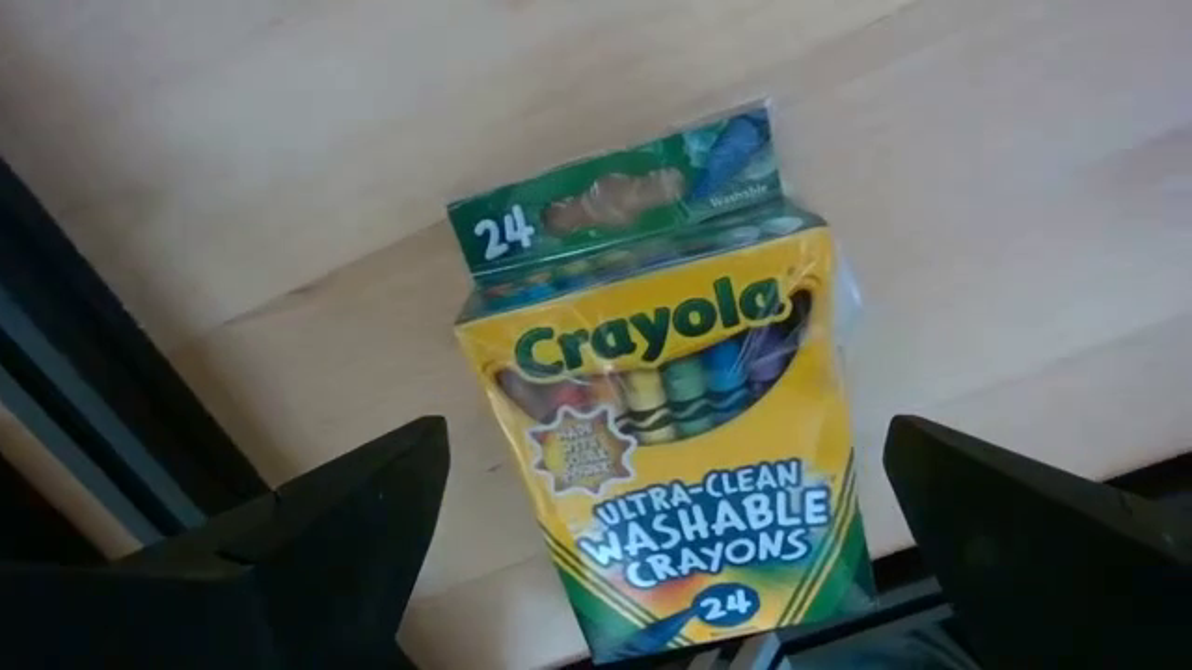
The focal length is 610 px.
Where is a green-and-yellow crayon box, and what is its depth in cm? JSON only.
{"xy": [673, 428], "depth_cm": 12.7}
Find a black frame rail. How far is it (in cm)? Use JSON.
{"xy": [112, 428], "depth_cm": 14.2}
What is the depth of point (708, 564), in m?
0.141
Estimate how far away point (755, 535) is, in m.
0.137
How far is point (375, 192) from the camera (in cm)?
13.6
